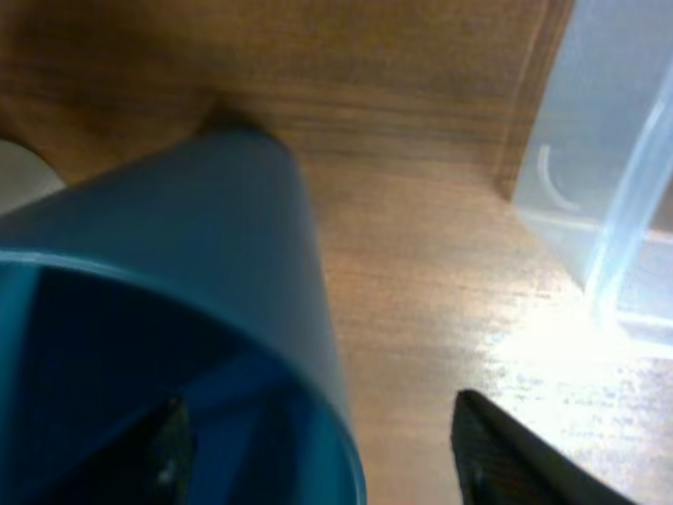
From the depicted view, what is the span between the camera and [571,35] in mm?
198

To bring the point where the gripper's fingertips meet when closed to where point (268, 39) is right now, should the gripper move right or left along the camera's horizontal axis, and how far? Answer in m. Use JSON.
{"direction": "left", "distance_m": 0.026}

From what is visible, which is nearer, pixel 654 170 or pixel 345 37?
pixel 654 170

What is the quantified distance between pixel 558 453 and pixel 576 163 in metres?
0.191

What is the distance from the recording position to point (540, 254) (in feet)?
0.789

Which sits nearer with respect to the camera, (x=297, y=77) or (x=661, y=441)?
(x=297, y=77)

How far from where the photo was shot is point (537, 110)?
0.690 feet

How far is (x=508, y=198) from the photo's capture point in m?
0.227

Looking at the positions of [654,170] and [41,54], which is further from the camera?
[41,54]

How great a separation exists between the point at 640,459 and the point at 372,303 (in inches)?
8.76

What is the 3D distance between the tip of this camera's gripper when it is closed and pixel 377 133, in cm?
14.8

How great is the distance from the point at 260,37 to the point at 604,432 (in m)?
0.310

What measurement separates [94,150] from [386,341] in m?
0.179

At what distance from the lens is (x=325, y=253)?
9.26 inches

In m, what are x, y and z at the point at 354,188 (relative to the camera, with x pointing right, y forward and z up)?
(0.008, 0.222, 0.031)

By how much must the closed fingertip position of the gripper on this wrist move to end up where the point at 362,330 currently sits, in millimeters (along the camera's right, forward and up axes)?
(17, 160, -10)

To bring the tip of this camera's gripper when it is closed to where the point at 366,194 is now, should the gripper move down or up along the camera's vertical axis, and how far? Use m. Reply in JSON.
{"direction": "up", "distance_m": 0.062}

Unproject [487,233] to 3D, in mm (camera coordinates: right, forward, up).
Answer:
(77, 234, 10)

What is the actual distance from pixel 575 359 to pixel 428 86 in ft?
0.597

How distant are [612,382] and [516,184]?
14.7cm

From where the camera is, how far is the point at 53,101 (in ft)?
0.656

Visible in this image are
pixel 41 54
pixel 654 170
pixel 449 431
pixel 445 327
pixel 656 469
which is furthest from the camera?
pixel 656 469

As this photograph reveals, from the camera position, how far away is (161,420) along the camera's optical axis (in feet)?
0.258

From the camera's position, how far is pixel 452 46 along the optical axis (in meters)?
0.198

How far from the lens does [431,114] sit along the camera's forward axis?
20.9 cm

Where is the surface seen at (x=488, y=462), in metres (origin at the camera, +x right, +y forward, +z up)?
(0.025, 0.076, -0.035)

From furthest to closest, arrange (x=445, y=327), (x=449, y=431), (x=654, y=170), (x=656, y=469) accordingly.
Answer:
(x=656, y=469)
(x=449, y=431)
(x=445, y=327)
(x=654, y=170)
